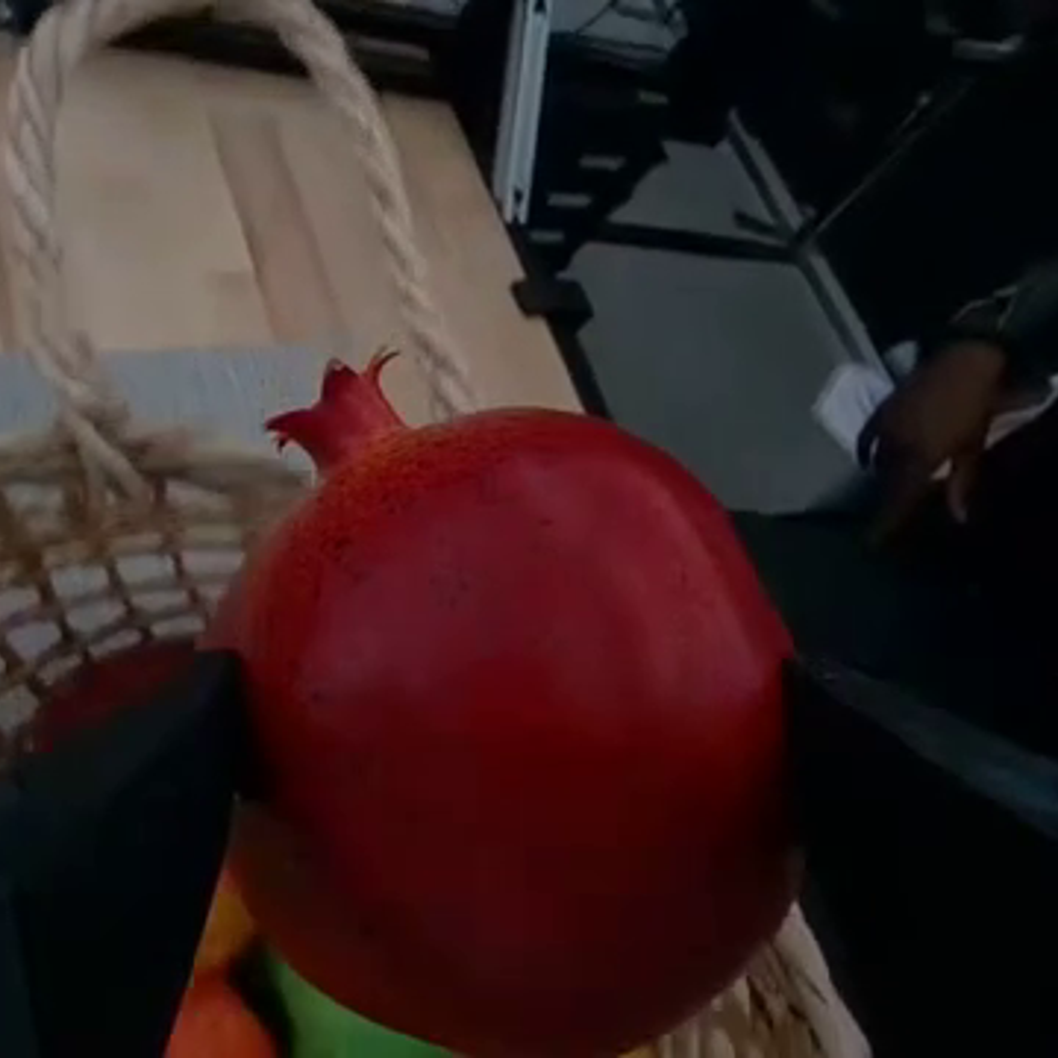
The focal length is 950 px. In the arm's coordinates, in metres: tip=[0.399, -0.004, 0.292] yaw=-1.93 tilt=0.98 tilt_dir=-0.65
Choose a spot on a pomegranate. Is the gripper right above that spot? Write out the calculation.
Pomegranate: pixel (501, 721)
Going straight down, the gripper lands at: (523, 704)
Gap right in the image ≈ -0.009 m
Gap up in the image ≈ -0.009 m
Image right, in the arm's axes = (cos(yaw), sin(yaw)) = (cos(-1.93), sin(-1.93)) = (-0.352, -0.936)
Image up, in the arm's axes = (-sin(yaw), cos(yaw)) = (0.936, -0.352)
Move = gap right × image right + gap up × image up = -0.009 × (-0.352, -0.936) + (-0.009) × (0.936, -0.352) = (-0.005, 0.012) m
Target = tip + move = (0.399, -0.004) + (-0.005, 0.012) = (0.394, 0.008) m
Distance to move = √((-0.005)² + 0.012²) = 0.013 m
Lined up (within 0.02 m)? 0.013 < 0.02, so yes
